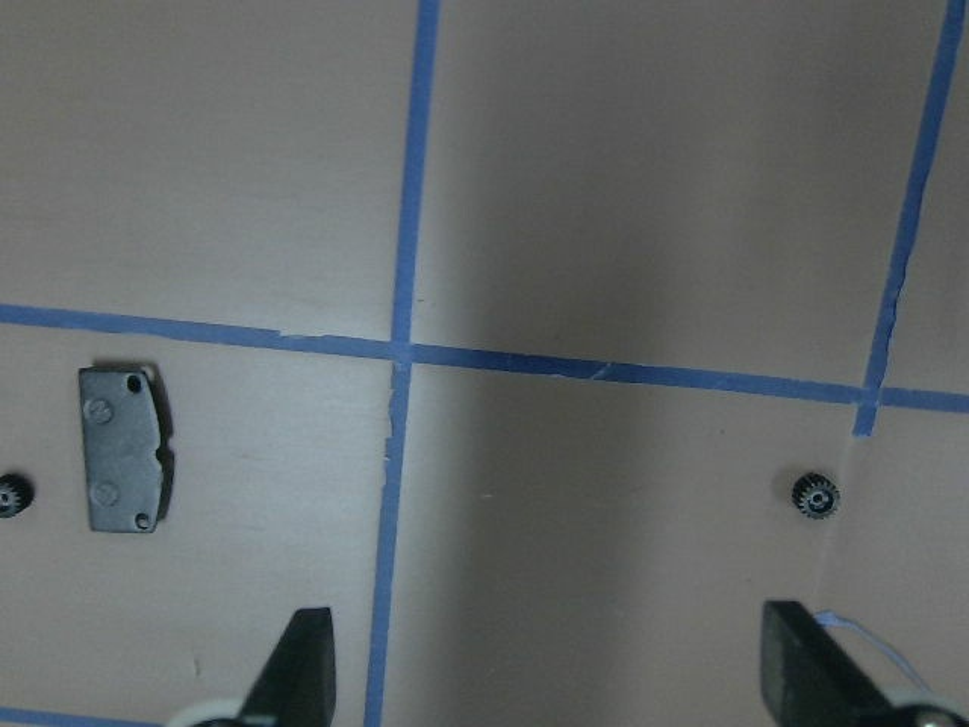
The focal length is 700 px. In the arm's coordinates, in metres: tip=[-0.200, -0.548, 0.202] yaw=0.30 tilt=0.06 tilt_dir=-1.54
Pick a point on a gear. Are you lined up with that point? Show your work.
Gear: at (815, 496)
Where the gripper would land: (521, 409)
Offset right in the picture ≈ 0.154 m
Offset up in the picture ≈ -0.049 m
Picture right, in the arm's axes = (cos(yaw), sin(yaw)) = (cos(0.30), sin(0.30)) = (0.955, 0.296)
Picture up, in the arm's axes = (-sin(yaw), cos(yaw)) = (-0.296, 0.955)
Move = offset right × picture right + offset up × picture up = 0.154 × (0.955, 0.296) + (-0.049) × (-0.296, 0.955) = (0.162, -0.001) m
Target = tip + move = (-0.200, -0.548) + (0.162, -0.001) = (-0.038, -0.549) m
Distance to move = √(0.162² + (-0.001)²) = 0.162 m
Lined up (within 0.02 m)? 0.162 ≥ 0.02, so no
